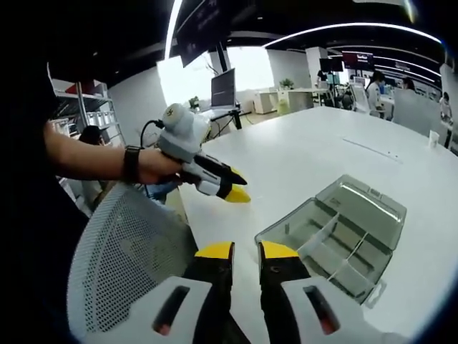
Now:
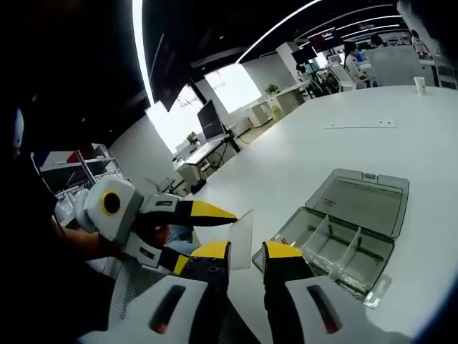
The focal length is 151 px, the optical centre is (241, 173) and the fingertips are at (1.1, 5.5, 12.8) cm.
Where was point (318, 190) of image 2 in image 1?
[328, 187]
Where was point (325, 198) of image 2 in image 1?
[333, 197]
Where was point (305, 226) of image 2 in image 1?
[308, 219]
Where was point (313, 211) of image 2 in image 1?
[321, 205]
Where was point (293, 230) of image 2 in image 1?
[299, 218]
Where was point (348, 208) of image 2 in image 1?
[352, 212]
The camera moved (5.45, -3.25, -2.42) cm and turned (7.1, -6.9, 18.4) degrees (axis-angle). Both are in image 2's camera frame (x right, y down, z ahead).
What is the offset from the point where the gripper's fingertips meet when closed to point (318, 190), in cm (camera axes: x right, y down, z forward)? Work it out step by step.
In image 1: (328, 187)
Lens distortion: too large to triangulate
Depth by eye ≈ 24.7 cm
Right of the camera ≈ 14.1 cm
Down from the camera ≈ 3.1 cm
From the fingertips = (right, down, depth) - fingertips = (14.1, 3.1, 24.7) - (1.1, 5.5, 12.8) = (13.0, -2.4, 11.9) cm
If I closed now, would that point be between the fingertips? no
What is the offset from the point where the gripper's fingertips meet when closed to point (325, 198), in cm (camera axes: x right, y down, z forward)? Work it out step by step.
In image 1: (333, 197)
Lens distortion: too large to triangulate
Depth by eye ≈ 23.1 cm
Right of the camera ≈ 14.8 cm
Down from the camera ≈ 4.3 cm
From the fingertips = (right, down, depth) - fingertips = (14.8, 4.3, 23.1) - (1.1, 5.5, 12.8) = (13.7, -1.2, 10.3) cm
If I closed now, would that point be between the fingertips? no
